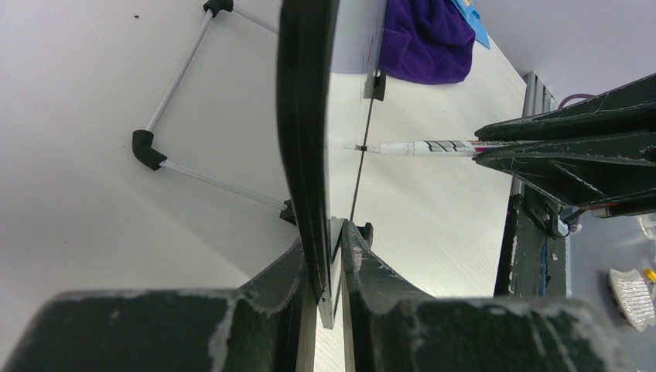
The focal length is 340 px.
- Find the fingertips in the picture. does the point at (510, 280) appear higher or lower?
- Lower
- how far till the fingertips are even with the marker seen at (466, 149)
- 6.4cm
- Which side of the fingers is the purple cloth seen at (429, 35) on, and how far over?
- 12.6cm to the right
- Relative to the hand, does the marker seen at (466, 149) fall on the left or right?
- Right
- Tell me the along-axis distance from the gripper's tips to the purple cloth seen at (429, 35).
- 33.5cm
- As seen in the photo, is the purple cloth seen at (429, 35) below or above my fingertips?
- Above
